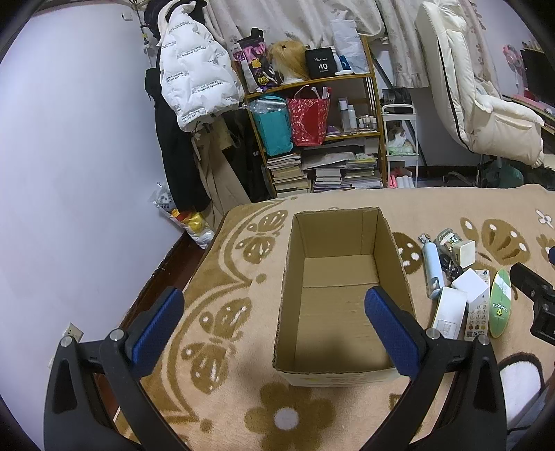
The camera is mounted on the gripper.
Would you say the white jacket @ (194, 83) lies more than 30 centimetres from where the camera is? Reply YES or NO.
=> YES.
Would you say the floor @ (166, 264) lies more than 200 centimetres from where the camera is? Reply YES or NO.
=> NO.
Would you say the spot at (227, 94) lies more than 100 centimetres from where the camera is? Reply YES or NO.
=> NO.
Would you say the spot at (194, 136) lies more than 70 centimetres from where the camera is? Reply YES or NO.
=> YES.
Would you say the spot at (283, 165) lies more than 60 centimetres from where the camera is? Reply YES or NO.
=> YES.
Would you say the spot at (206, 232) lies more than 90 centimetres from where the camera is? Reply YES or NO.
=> YES.
